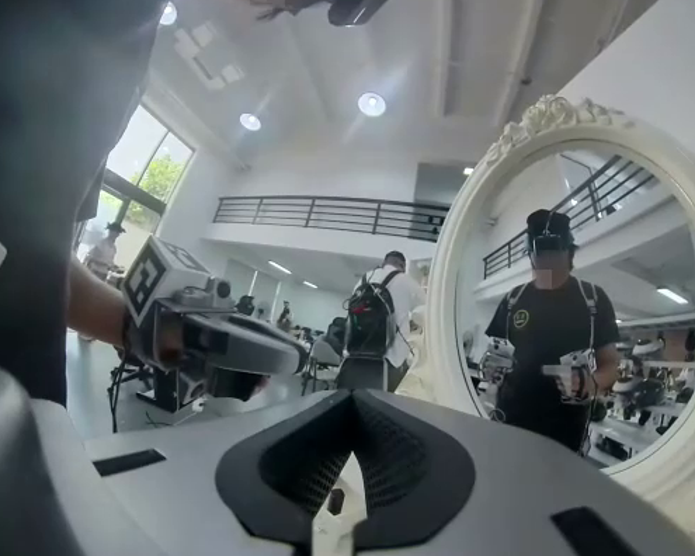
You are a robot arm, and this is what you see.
Euclidean the surface at (480, 371)–the surface at (392, 246)	352 cm
dist the surface at (427, 249) to the surface at (385, 170)	201 cm
Distance (the surface at (420, 274), the surface at (361, 412))	204 cm
sensor-to-surface at (361, 412) distance	10 cm
the surface at (480, 371)/the surface at (385, 170) closer to camera	the surface at (480, 371)
the surface at (309, 124) camera depth	407 cm
camera depth of the surface at (392, 246)	372 cm
the surface at (420, 274) range from camera	200 cm
